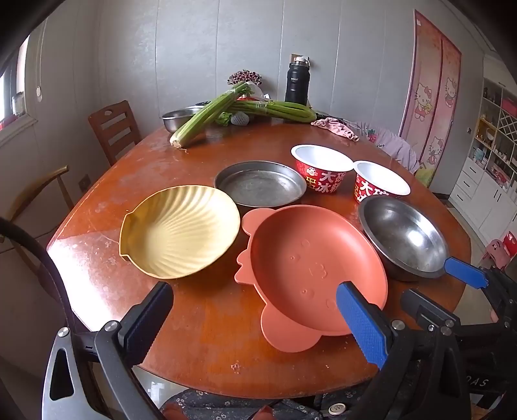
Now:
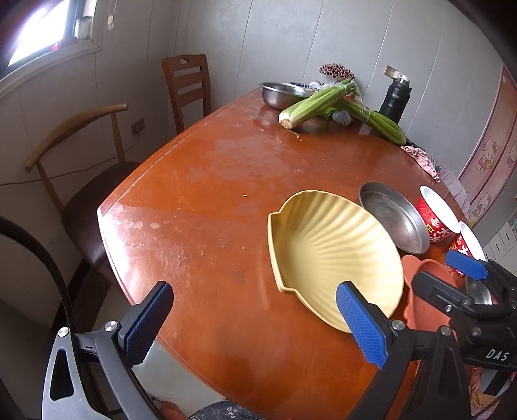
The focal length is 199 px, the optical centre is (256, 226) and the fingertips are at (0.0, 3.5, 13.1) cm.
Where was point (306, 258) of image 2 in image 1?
[157, 239]
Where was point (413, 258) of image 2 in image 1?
[265, 209]
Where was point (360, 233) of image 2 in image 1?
[202, 205]
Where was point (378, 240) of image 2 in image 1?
[216, 205]
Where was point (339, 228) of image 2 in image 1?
[185, 208]
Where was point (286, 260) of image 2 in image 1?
[141, 245]
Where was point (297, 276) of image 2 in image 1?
[146, 253]
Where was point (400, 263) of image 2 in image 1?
[239, 216]
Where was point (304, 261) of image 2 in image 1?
[155, 241]
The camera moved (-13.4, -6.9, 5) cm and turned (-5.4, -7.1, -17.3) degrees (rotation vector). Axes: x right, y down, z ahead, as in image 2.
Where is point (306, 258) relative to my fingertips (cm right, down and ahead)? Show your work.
In image 1: (157, 239)
Lens distortion: too large to triangulate
Depth ≈ 18.2 cm
Right of the camera ≈ 4.7 cm
Down from the camera ≈ 3.1 cm
From the fingertips = (right, down, depth) - fingertips = (4.7, 3.1, 18.2) - (0.0, 3.5, 13.1) = (4.7, -0.4, 5.1) cm
Between the fingers? no
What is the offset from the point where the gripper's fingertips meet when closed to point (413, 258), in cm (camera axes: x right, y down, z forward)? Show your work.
In image 1: (265, 209)
Lens distortion: too large to triangulate
Depth ≈ 17.2 cm
Right of the camera ≈ 17.9 cm
Down from the camera ≈ 3.7 cm
From the fingertips = (right, down, depth) - fingertips = (17.9, 3.7, 17.2) - (0.0, 3.5, 13.1) = (17.9, 0.2, 4.1) cm
Between the fingers? no
